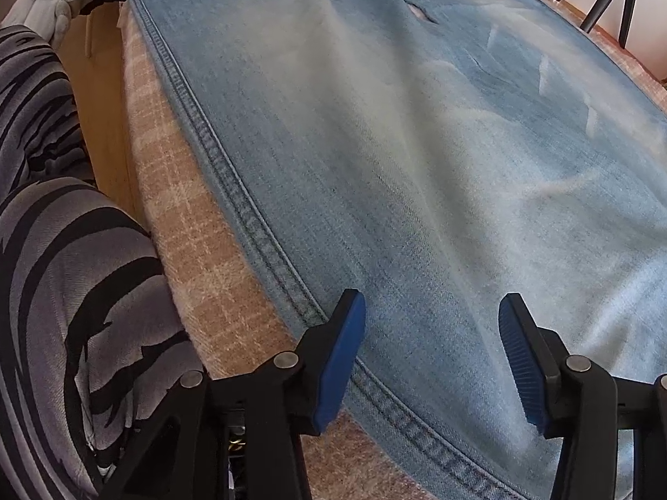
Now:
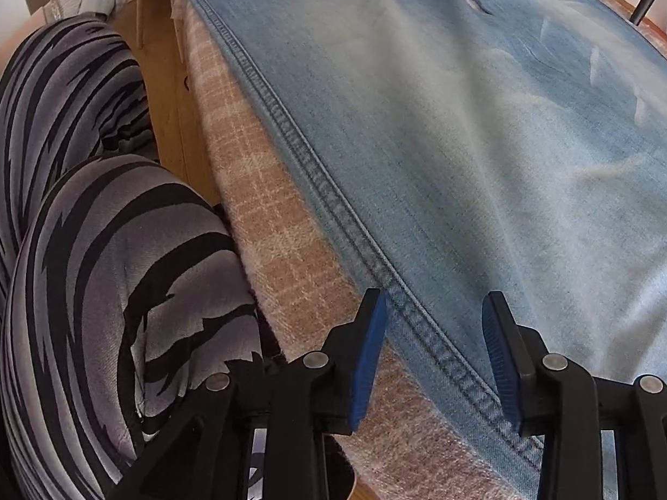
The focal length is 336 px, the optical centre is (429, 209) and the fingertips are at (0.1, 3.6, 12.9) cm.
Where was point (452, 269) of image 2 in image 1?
[393, 306]
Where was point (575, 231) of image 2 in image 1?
[526, 255]
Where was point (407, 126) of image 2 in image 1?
[342, 149]
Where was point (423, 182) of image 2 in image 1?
[360, 211]
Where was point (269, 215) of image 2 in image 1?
[198, 251]
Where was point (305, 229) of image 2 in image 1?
[236, 266]
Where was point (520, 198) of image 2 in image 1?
[465, 224]
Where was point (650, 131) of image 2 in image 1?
[602, 142]
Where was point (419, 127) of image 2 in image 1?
[354, 150]
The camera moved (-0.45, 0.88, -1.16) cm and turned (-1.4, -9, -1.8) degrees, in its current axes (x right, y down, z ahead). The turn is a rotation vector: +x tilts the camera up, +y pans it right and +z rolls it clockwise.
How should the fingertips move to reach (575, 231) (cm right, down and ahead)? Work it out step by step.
Match in image 1: (526, 255)
Lens distortion: small
Corrected for the turn = (526, 255) rotated by (1.4, 9, 1.8) degrees = (584, 253)
Parallax in y = 253 - 231 = 22 px
Pixels from centre = 253 - 209 = 44 px
Depth = (focal length * move down - pixels from centre * move ahead) / parallax = (336 * 0.88 - 44 * (-1.16)) / 22 = (295.68 - (-51.04)) / 22 = 346.72 / 22 = 15.8 cm
Right of the camera ≈ 7.3 cm
Down from the camera ≈ 1.1 cm
From the fingertips = (right, down, depth) - fingertips = (7.3, 1.1, 15.8) - (0.1, 3.6, 12.9) = (7.2, -2.5, 2.9) cm
Between the fingers? no
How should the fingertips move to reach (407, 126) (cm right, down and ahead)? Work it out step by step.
Match in image 1: (342, 149)
Lens distortion: small
Corrected for the turn = (342, 149) rotated by (1.4, 9, 1.8) degrees = (398, 140)
Parallax in y = 140 - 126 = 14 px
Pixels from centre = 140 - 209 = -69 px
Depth = (focal length * move down - pixels from centre * move ahead) / parallax = (336 * 0.88 - (-69) * (-1.16)) / 14 = (295.68 - 80.04) / 14 = 215.64 / 14 = 15.4 cm
Right of the camera = (x - centre x) * depth / focal length = (407 - 429) * 15.4 / 336 = -1.0 cm
Down from the camera = (y - centre y) * depth / focal length = (126 - 209) * 15.4 / 336 = -3.8 cm
From the fingertips = (right, down, depth) - fingertips = (-1.0, -3.8, 15.4) - (0.1, 3.6, 12.9) = (-1.1, -7.4, 2.5) cm
Between the fingers? no
